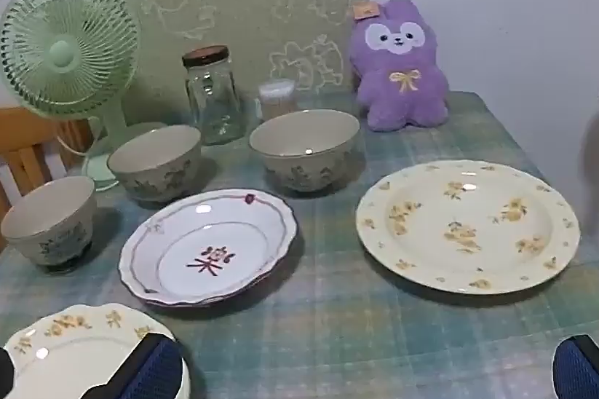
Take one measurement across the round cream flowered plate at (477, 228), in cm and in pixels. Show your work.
Physical span ≈ 20.4 cm
Opposite edges: (357, 221), (579, 233)
Span in pixels = √((579 − 357)² + (233 − 221)²) = 222 px
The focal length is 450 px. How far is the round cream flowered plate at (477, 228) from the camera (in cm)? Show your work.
Depth = focal length × physical span ÷ span in pixels = 450 × 20.4 ÷ 222 = 41.4 cm
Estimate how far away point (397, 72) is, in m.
0.626
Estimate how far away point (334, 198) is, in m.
0.508
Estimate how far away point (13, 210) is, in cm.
40.3
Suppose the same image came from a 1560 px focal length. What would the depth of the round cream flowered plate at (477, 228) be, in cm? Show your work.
Depth = focal length × physical span ÷ span in pixels = 1560 × 20.4 ÷ 222 = 143.4 cm
